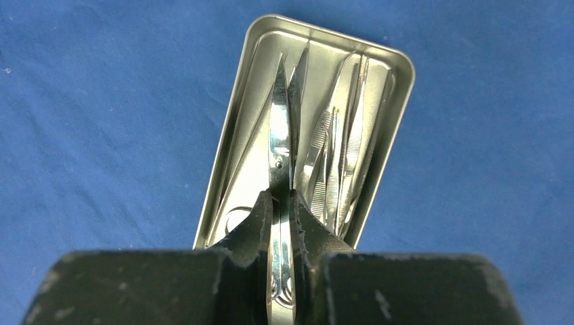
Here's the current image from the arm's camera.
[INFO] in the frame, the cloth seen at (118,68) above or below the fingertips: above
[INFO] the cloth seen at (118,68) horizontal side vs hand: left
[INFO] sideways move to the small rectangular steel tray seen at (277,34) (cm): left by 0.3
